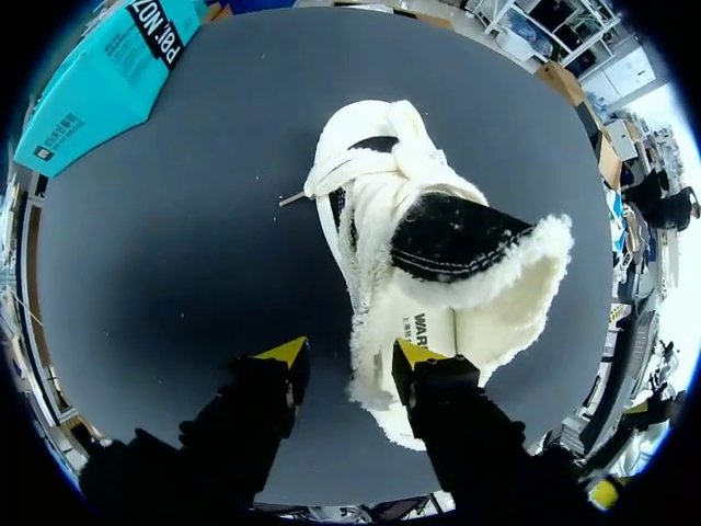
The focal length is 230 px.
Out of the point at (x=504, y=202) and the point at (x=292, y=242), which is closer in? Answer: The point at (x=292, y=242)
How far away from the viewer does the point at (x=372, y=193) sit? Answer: Roughly 10.2 centimeters
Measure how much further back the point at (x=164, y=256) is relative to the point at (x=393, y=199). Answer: Roughly 5.8 centimeters
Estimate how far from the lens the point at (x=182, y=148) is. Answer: Roughly 15.7 centimeters
